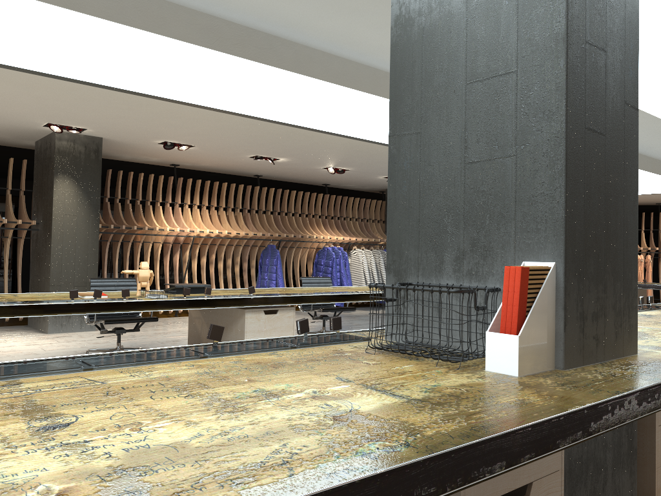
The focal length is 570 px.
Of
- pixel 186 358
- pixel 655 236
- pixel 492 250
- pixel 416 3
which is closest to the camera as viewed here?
pixel 186 358

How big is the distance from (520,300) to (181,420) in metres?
1.19

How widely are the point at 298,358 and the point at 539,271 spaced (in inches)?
36.6

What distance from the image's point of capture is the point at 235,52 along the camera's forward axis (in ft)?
13.3

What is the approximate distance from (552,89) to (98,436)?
1.86 metres

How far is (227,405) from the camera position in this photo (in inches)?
57.2

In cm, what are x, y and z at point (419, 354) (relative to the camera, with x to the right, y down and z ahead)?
(34, 44, 216)

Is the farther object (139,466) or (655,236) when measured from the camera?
(655,236)

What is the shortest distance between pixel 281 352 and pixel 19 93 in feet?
17.2

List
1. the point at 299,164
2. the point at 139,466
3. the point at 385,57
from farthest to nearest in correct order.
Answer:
the point at 299,164 > the point at 385,57 > the point at 139,466

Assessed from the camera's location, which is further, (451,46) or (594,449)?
(451,46)

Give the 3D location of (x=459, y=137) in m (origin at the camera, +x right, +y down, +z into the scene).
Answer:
(0.55, -0.43, 2.42)

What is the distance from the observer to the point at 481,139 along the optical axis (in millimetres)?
2336

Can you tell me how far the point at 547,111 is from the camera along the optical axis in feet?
6.95

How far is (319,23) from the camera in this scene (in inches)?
159

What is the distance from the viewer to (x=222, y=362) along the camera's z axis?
2034 mm

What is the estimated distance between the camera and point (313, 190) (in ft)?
50.6

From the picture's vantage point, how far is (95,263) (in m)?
8.17

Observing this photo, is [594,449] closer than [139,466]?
No

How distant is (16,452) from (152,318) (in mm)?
4701

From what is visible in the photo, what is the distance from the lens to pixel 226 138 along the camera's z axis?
8.13 metres

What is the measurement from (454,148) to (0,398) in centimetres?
186

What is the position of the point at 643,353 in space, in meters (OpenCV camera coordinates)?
(1.35, 0.50, 2.46)
